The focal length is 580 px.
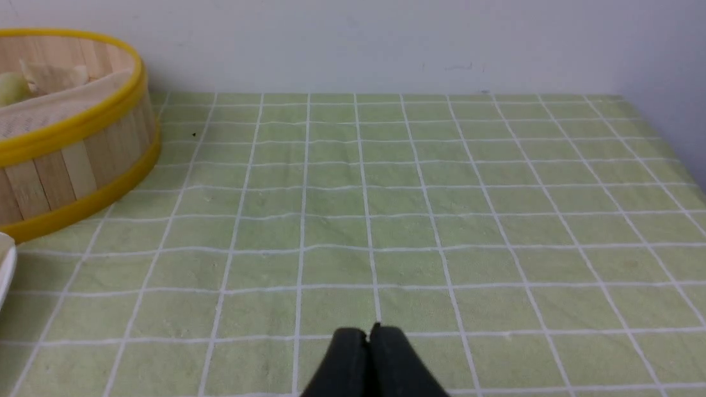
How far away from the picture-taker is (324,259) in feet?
1.25

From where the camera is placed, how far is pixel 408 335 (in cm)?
32.5

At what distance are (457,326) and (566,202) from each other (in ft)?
0.55

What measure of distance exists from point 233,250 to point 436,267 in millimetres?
135

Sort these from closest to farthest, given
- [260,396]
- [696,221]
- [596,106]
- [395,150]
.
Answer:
[260,396] → [696,221] → [395,150] → [596,106]

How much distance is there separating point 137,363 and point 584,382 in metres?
0.23

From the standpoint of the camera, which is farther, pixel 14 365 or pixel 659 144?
pixel 659 144

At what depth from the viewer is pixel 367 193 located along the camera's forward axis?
451 millimetres

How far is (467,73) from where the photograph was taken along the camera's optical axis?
59.9cm

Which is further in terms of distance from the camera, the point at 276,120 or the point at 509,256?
the point at 276,120

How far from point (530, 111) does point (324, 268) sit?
1.022ft

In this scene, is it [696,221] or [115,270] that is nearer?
[115,270]

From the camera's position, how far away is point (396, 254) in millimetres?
387

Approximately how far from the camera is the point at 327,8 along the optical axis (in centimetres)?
56.2

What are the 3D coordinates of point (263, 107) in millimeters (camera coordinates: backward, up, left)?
(-582, 91, 89)

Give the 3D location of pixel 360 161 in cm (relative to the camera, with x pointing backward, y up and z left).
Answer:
(-49.3, 3.2, -0.6)

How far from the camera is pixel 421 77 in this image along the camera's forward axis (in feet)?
1.98

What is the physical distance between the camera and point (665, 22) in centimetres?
56.8

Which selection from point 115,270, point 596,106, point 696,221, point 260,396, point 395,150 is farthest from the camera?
point 596,106

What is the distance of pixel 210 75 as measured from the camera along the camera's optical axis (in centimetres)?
60.1

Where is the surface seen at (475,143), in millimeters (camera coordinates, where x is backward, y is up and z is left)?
(-522, 49, -109)

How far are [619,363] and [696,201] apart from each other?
0.20 m

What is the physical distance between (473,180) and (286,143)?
0.550 feet
